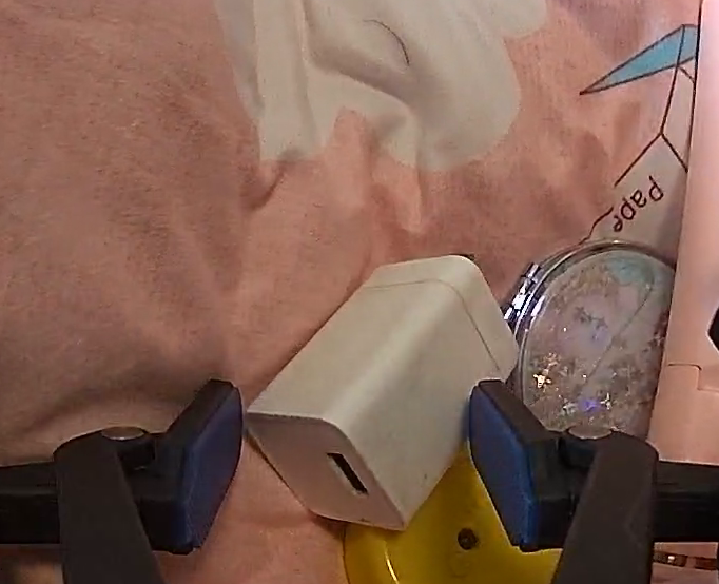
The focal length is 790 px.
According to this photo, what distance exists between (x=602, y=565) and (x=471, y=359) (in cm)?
9.4

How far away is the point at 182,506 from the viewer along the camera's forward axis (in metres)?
0.101

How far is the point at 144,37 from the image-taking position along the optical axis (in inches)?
5.16

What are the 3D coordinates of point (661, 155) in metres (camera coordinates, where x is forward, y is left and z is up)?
(0.210, -0.086, 0.038)

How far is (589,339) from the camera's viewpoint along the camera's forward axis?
0.200 metres

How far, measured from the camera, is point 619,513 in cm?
8.4

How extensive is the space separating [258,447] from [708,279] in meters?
0.119

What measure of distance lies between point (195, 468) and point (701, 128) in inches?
6.53

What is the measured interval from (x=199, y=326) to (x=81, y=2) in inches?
2.43

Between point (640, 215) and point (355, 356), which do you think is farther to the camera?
point (640, 215)

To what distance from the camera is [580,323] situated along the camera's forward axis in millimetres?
200

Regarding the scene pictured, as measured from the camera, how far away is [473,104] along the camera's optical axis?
0.195m

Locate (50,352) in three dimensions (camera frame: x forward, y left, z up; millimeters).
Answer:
(109, 45, -9)

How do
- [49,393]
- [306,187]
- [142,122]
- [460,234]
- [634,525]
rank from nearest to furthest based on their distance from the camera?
[634,525] → [49,393] → [142,122] → [306,187] → [460,234]

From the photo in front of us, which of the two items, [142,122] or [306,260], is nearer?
[142,122]

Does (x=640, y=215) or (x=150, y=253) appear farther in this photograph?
(x=640, y=215)

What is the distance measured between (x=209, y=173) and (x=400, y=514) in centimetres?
7.5

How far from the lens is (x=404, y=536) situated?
171 millimetres

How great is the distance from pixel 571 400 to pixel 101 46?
0.140m

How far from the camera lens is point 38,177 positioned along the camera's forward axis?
0.361 feet

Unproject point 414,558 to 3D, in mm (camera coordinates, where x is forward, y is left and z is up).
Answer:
(170, -12, -60)

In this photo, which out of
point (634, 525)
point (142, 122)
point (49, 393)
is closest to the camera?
point (634, 525)

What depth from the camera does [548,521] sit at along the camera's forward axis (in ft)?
0.351
